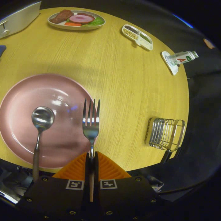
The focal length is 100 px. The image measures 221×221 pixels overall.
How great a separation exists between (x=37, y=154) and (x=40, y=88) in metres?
0.149

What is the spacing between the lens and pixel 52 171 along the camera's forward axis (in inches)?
6.72

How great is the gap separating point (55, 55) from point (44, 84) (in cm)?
9.6

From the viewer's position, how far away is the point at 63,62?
18.9cm

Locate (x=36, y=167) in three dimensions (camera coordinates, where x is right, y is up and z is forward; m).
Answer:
(-0.133, -0.123, 0.120)

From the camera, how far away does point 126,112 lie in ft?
0.867

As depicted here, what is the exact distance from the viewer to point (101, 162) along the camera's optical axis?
0.107 meters

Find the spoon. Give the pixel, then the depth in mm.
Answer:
(41,122), 155 mm

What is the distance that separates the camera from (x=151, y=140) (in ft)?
0.907

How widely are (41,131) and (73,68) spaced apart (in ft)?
0.558

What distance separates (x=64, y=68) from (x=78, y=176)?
0.747 feet

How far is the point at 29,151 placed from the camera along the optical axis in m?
0.142

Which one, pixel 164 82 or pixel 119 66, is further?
pixel 164 82

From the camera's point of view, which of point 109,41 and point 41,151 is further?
point 109,41

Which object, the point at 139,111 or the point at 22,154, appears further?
the point at 139,111

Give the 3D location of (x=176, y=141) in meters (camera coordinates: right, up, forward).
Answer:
(0.367, -0.180, 0.435)

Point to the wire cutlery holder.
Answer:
[165, 134]

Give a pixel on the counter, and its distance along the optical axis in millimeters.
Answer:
(122, 79), 260 millimeters

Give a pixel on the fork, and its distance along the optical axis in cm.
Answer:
(90, 121), 14.6 cm

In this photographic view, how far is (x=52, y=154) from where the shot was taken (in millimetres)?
165

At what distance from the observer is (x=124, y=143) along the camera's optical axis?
26.3 centimetres
